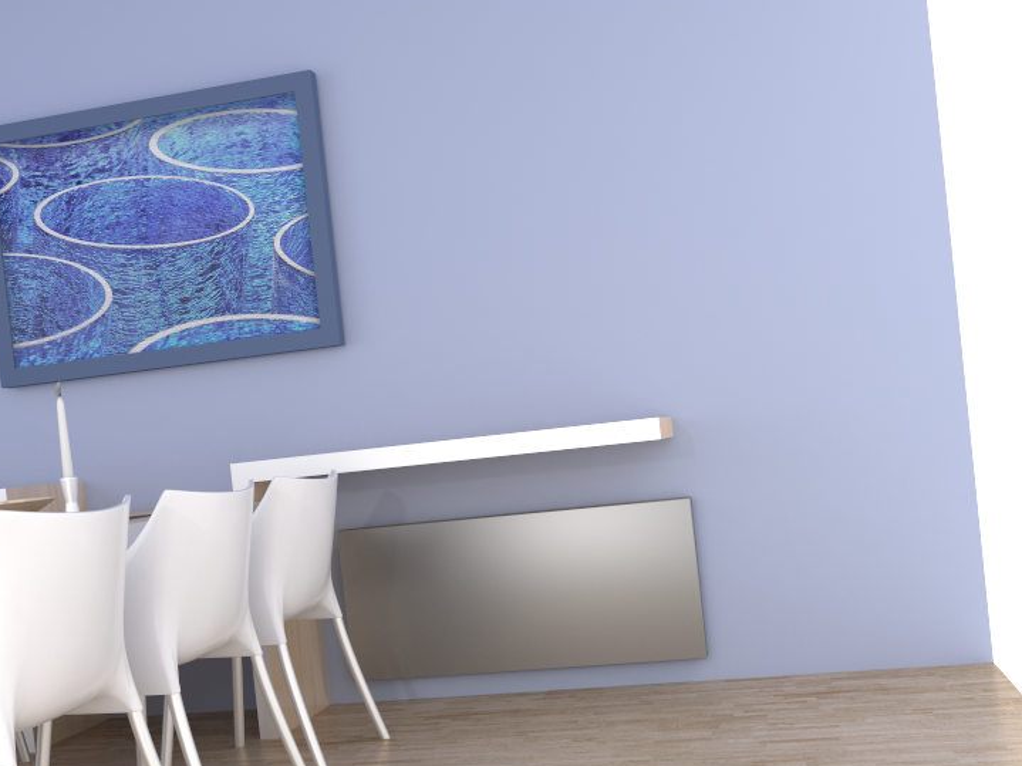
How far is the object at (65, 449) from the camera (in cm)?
292.3
